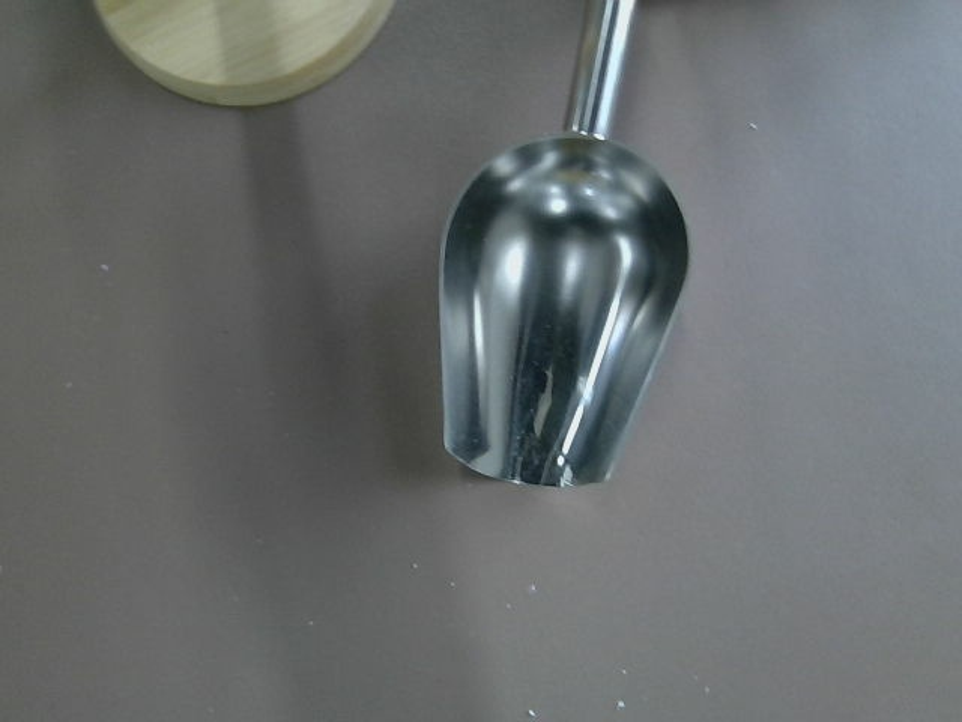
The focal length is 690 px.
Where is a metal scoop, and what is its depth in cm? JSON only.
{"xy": [565, 251], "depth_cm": 28.4}
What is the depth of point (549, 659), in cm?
31.0
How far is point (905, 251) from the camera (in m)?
0.305
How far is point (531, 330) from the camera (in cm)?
28.6
